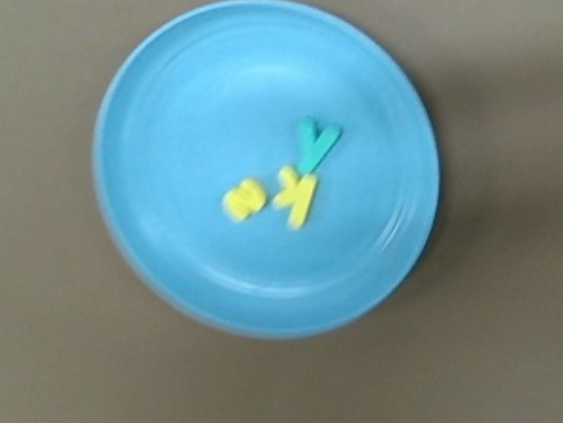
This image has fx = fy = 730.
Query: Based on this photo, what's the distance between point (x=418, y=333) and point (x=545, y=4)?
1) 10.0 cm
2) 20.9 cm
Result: 2
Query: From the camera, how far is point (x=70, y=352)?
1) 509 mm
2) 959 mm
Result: 1
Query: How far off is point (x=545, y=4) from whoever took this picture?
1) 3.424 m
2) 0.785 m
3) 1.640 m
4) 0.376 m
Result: 4
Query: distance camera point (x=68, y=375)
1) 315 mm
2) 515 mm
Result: 2
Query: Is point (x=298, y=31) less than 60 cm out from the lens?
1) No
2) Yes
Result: 2
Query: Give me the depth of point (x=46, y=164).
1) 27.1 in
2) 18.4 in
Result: 2
